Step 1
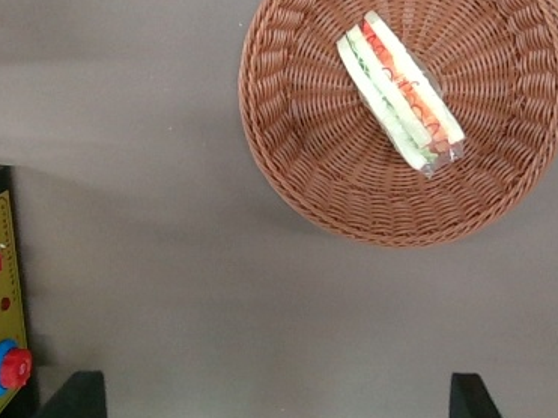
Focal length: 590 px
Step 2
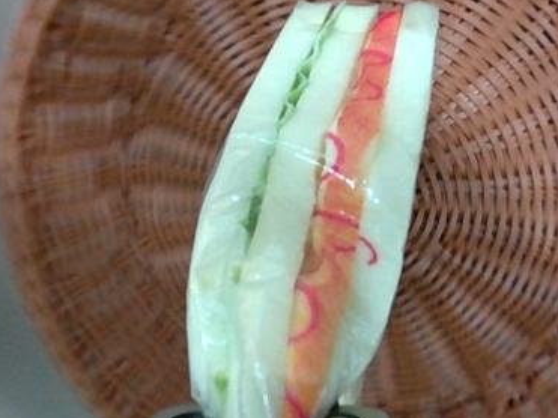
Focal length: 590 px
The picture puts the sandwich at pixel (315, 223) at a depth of 137 mm.
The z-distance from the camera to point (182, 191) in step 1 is 620 mm.
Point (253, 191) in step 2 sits 141 mm from the camera.
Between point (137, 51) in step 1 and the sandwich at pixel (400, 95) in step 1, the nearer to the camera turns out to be the sandwich at pixel (400, 95) in step 1.
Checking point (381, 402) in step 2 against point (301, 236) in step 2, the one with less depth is point (301, 236) in step 2.
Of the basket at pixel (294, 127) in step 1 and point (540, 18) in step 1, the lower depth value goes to point (540, 18) in step 1.
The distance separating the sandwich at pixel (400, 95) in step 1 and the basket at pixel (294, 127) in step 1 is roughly 131 mm.
